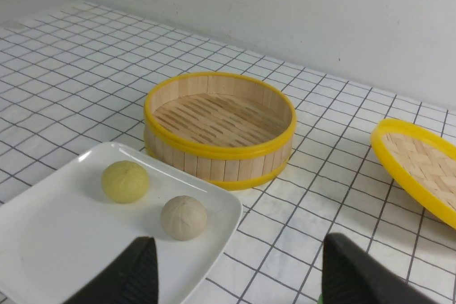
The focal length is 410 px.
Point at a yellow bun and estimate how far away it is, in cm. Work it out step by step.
Location: (125, 176)
Opposite edges: (101, 181), (149, 181)
Size in pixels = 149 − 101 = 48 px
True size ≈ 5.6 cm
Distance from the camera = focal length × true size / size in pixels = 410 × 5.6 / 48 = 47.8 cm
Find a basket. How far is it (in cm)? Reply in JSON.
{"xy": [221, 116], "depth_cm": 64.1}
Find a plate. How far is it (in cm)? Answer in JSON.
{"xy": [41, 244], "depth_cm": 44.1}
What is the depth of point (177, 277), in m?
0.422
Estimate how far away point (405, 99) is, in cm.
79.8
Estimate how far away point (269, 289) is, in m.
0.423
